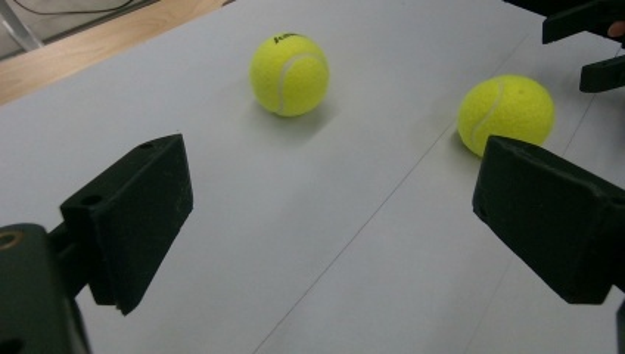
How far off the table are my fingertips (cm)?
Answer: The drop is 11.9 centimetres.
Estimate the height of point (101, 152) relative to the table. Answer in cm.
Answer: It's 0.0 centimetres up.
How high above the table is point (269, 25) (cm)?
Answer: Its height is 0.0 centimetres.
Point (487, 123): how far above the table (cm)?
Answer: Its height is 4.3 centimetres.
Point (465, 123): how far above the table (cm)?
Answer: It's 3.0 centimetres up.
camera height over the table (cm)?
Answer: It's 20.4 centimetres up.
